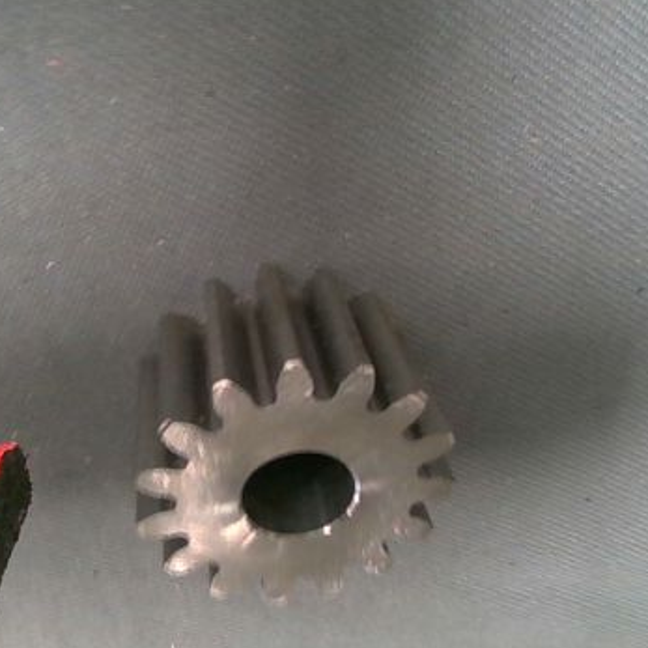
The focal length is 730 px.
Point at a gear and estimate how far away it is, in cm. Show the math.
Location: (282, 482)
Endpoints: (145, 428), (453, 444)
Size in the image = sqrt((453 - 145)^2 + (444 - 428)^2) = 308 px
Real size ≈ 4.0 cm
Distance from the camera = focal length * real size / size in the image = 730 * 4.0 / 308 = 9.5 cm
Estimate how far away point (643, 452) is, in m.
0.137
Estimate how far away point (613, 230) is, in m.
0.111
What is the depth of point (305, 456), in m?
0.103
